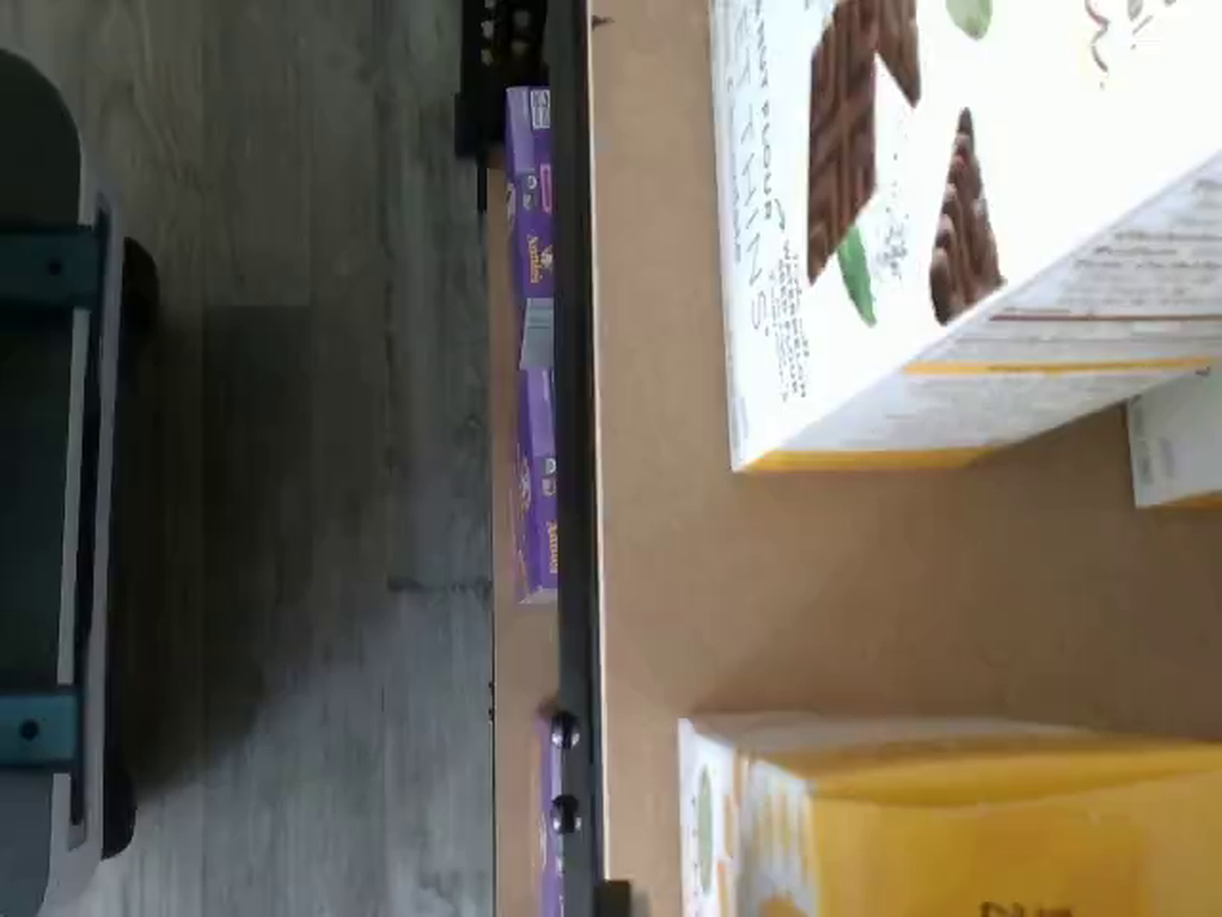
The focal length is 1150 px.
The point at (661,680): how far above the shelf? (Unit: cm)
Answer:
0.0
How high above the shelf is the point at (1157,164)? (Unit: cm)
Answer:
15.7
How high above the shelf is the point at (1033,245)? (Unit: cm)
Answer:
13.6
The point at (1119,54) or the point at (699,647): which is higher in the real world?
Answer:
point at (1119,54)
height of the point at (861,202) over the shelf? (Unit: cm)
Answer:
9.4
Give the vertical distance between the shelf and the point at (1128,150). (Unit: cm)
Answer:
15.4
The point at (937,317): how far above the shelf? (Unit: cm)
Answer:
11.2
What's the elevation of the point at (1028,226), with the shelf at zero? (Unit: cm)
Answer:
13.6
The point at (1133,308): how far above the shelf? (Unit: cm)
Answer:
12.2
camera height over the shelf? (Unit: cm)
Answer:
24.4
